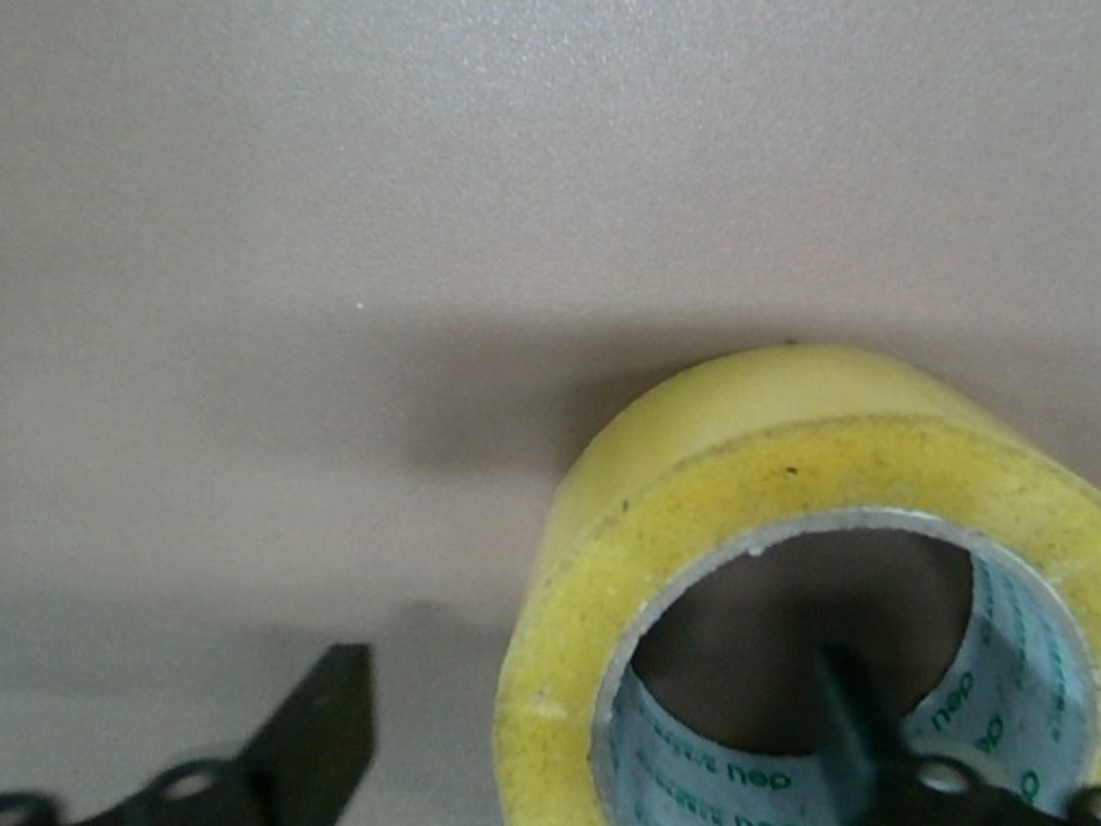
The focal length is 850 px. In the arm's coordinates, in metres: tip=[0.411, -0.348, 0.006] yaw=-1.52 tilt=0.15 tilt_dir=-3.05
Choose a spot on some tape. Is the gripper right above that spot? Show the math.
Tape: at (764, 460)
Where the gripper would land: (594, 671)
Offset right in the image ≈ 0.027 m
Offset up in the image ≈ 0.057 m
Image right, in the arm's axes = (cos(yaw), sin(yaw)) = (cos(-1.52), sin(-1.52)) = (0.051, -0.999)
Image up, in the arm's axes = (-sin(yaw), cos(yaw)) = (0.999, 0.051)
Move = offset right · image right + offset up · image up = 0.027 · (0.051, -0.999) + 0.057 · (0.999, 0.051) = (0.058, -0.024) m
New position = tip + move = (0.411, -0.348) + (0.058, -0.024) = (0.469, -0.372) m
Distance to move = √(0.058² + (-0.024)²) = 0.063 m
Lined up (within 0.02 m)? 0.063 ≥ 0.02, so no
